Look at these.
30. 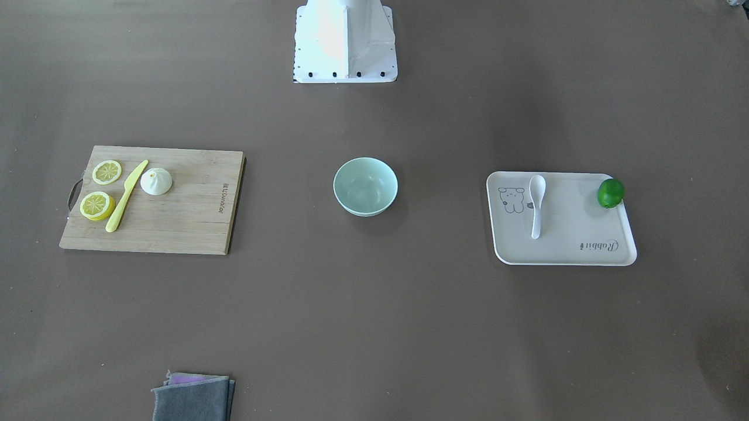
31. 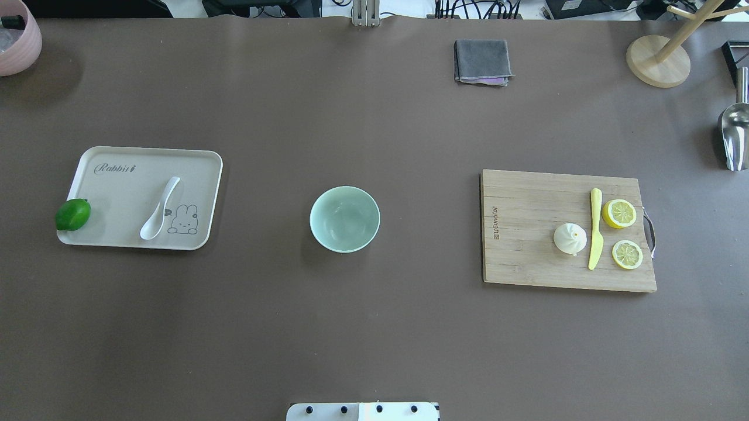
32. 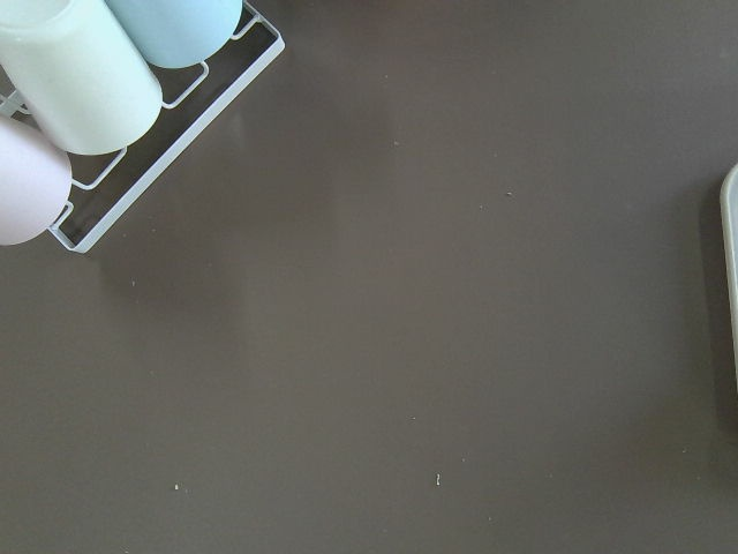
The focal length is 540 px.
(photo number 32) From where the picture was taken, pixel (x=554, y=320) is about 371 mm away.
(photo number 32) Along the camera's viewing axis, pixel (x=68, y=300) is 404 mm out.
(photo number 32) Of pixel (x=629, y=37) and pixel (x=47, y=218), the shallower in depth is pixel (x=47, y=218).
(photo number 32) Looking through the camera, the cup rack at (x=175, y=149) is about 407 mm away.
